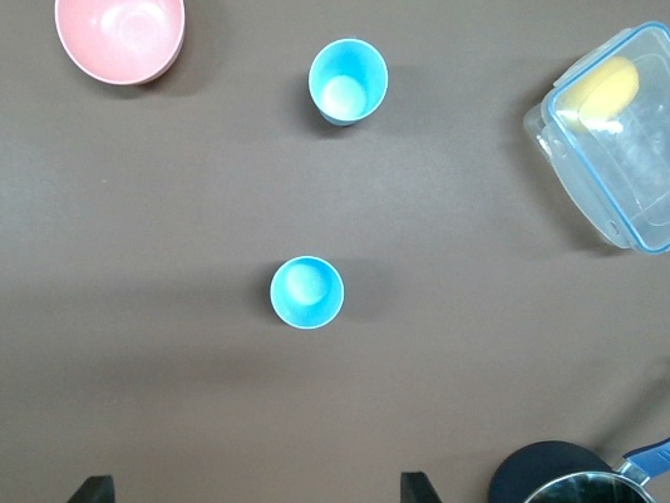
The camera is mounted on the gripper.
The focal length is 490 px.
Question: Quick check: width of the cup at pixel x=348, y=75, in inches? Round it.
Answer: Around 3 in across.

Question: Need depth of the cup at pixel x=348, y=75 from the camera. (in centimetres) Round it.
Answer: I'd say 53 cm.

